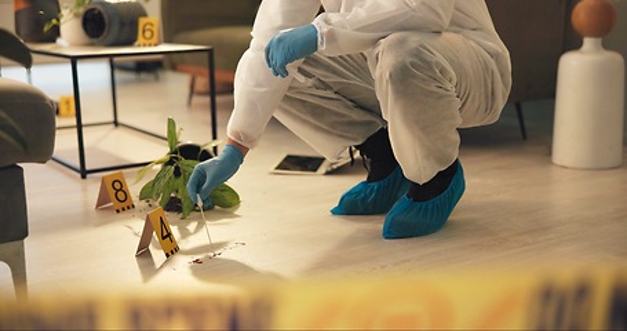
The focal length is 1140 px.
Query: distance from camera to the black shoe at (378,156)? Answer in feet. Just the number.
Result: 10.9
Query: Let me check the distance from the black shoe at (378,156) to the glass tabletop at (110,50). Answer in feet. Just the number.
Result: 3.8
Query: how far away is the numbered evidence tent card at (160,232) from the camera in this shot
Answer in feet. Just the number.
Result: 9.7
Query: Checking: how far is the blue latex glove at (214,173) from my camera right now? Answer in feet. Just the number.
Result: 9.8
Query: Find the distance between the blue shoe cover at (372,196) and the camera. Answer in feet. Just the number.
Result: 10.9
